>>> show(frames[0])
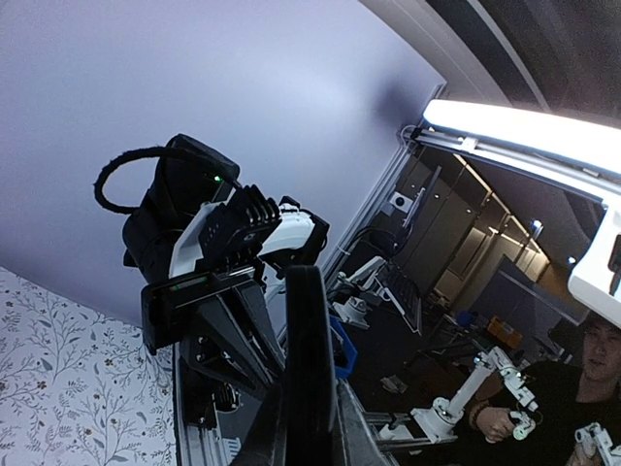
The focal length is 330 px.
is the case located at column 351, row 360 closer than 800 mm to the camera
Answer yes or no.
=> No.
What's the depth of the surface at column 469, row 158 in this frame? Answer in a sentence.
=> The distance between the lens and the surface at column 469, row 158 is 597 mm.
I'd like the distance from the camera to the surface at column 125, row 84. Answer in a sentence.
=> The surface at column 125, row 84 has a depth from the camera of 556 mm.
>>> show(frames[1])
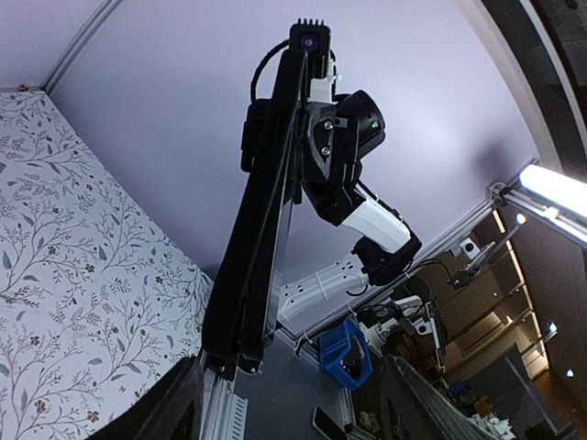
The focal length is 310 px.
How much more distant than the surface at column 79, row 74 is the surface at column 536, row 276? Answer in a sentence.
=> From the camera, the surface at column 536, row 276 is more distant than the surface at column 79, row 74 by 2730 mm.
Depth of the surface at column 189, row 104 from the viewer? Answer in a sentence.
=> From the lens, the surface at column 189, row 104 is about 665 mm away.
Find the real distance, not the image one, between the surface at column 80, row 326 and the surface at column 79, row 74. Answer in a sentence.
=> The surface at column 80, row 326 and the surface at column 79, row 74 are 634 mm apart.
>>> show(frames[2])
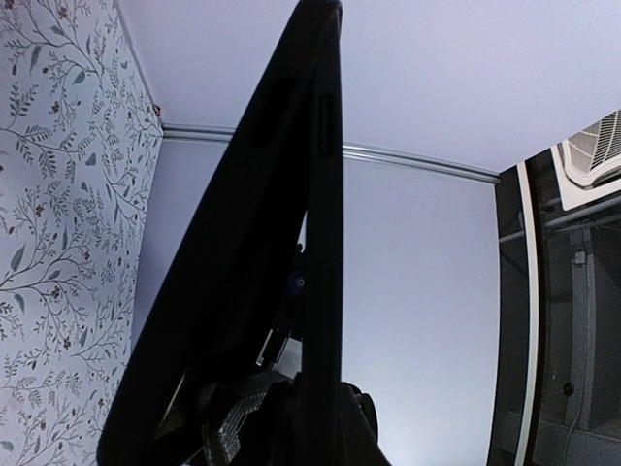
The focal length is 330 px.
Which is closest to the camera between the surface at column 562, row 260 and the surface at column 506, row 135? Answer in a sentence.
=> Between the surface at column 562, row 260 and the surface at column 506, row 135, the one that comes first in depth is the surface at column 506, row 135.
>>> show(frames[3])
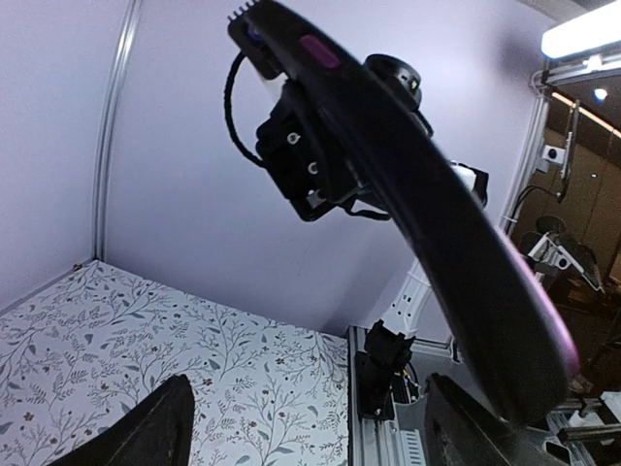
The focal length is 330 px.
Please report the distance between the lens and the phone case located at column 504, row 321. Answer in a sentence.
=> From where the picture was taken, the phone case located at column 504, row 321 is about 44 mm away.
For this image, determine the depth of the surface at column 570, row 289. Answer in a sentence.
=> Along the camera's viewing axis, the surface at column 570, row 289 is 3257 mm out.
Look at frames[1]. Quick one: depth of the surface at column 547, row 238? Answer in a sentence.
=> The surface at column 547, row 238 lies at roughly 2784 mm from the camera.
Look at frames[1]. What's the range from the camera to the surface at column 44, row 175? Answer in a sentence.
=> In camera coordinates, the surface at column 44, row 175 has a depth of 466 mm.
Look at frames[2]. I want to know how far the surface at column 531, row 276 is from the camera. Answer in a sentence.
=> Along the camera's viewing axis, the surface at column 531, row 276 is 1902 mm out.
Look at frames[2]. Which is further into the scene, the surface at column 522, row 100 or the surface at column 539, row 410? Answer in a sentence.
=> Of the pair the surface at column 522, row 100 and the surface at column 539, row 410, the one farther out is the surface at column 539, row 410.
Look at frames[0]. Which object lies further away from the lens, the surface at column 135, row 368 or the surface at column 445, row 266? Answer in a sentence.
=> Comparing how far the surface at column 135, row 368 and the surface at column 445, row 266 are from the camera, the farther is the surface at column 445, row 266.
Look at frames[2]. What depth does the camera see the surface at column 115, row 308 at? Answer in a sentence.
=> The distance from the camera to the surface at column 115, row 308 is 505 mm.
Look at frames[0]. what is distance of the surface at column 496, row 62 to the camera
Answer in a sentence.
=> Looking through the camera, the surface at column 496, row 62 is about 2127 mm away.
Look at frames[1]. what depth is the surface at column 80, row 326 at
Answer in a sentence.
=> The distance between the lens and the surface at column 80, row 326 is 366 mm.
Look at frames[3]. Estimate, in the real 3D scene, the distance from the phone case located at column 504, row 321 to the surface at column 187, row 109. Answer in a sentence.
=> The straight-line distance between the phone case located at column 504, row 321 and the surface at column 187, row 109 is 795 mm.
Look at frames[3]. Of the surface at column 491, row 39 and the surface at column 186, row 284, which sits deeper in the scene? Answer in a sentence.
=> Given the surface at column 491, row 39 and the surface at column 186, row 284, the farther one from the lens is the surface at column 186, row 284.
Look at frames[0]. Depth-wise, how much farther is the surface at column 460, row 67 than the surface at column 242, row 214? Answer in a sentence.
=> Seen from the camera, the surface at column 460, row 67 lies further off than the surface at column 242, row 214 by about 2098 mm.
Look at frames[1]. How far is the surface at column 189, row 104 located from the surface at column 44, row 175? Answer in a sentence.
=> Measured point to point, the surface at column 189, row 104 and the surface at column 44, row 175 are 358 mm apart.
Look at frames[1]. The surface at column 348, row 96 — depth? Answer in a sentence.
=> From where the picture was taken, the surface at column 348, row 96 is about 342 mm away.
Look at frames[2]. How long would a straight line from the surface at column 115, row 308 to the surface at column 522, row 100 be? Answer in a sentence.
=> Going straight from the surface at column 115, row 308 to the surface at column 522, row 100 covers 870 mm.
